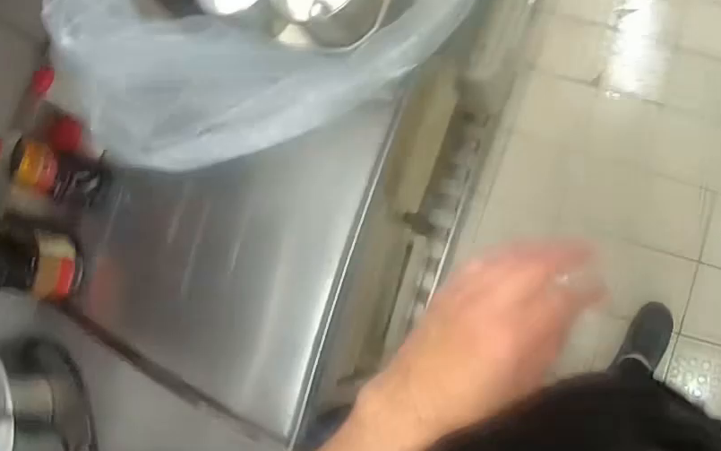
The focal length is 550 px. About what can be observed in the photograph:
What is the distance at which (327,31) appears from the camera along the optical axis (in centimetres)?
60.0

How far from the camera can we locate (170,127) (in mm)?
633

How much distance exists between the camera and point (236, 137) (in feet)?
2.023

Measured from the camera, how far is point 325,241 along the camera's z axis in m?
0.791

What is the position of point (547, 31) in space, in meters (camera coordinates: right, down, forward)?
(0.528, -0.569, 1.469)

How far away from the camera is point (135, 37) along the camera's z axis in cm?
57.8

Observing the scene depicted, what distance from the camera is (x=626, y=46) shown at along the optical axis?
1.399 metres

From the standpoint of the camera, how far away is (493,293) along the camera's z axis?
12.41 inches

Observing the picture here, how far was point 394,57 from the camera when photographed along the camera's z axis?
574 mm

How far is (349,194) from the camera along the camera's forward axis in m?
0.799
